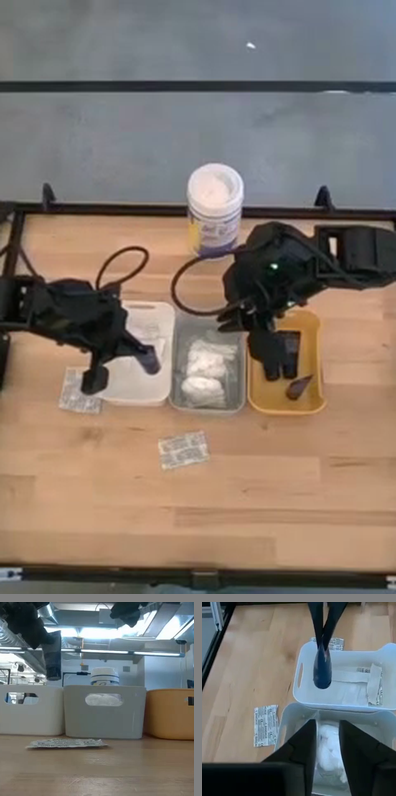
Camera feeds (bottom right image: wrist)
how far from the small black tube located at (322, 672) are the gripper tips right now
14.0 cm
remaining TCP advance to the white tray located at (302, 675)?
27.4 cm
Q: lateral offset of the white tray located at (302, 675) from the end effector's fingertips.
left 3.3 cm
